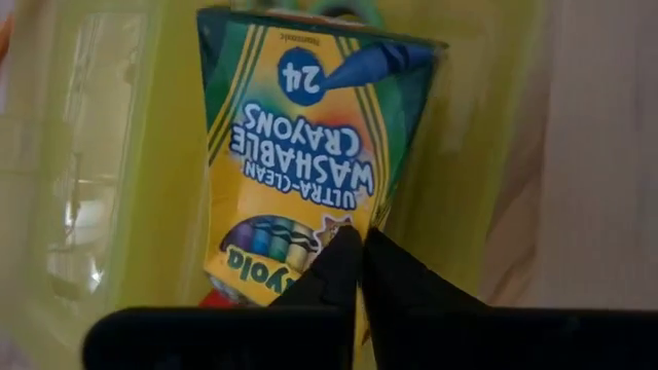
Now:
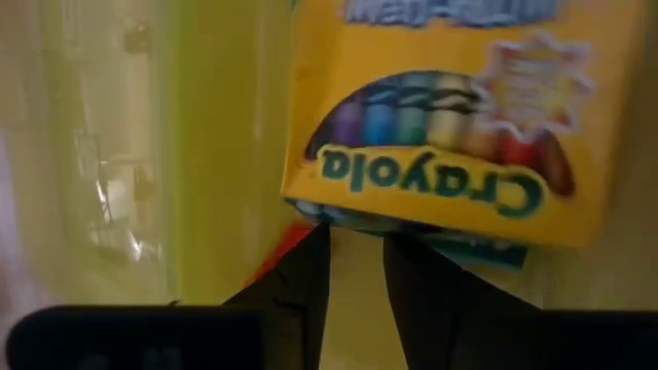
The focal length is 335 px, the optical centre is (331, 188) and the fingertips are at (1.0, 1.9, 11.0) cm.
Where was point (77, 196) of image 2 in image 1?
[47, 216]
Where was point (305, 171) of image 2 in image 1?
[218, 257]
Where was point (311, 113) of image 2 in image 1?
[224, 222]
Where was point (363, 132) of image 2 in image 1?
[252, 244]
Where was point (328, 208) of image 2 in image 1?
[226, 286]
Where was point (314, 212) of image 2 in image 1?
[218, 286]
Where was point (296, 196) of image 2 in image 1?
[211, 272]
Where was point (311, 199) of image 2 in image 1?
[218, 277]
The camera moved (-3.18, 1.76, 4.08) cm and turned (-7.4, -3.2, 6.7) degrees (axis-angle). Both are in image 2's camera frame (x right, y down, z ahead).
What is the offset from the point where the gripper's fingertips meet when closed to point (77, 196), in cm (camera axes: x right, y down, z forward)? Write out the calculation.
Match in image 1: (47, 216)
Lens distortion: small
Without the rotation = (47, 216) rotated by (7.4, 3.2, -6.7) degrees = (82, 203)
Shift in y = 203 − 196 = 7 px, too small to triangulate
Depth ≈ 18.1 cm
Right of the camera ≈ -13.9 cm
Down from the camera ≈ 0.5 cm
From the fingertips = (right, down, depth) − fingertips = (-13.9, 0.5, 18.1) − (1.0, 1.9, 11.0) = (-14.9, -1.4, 7.1) cm
Would the fingertips close on that exact spot? no
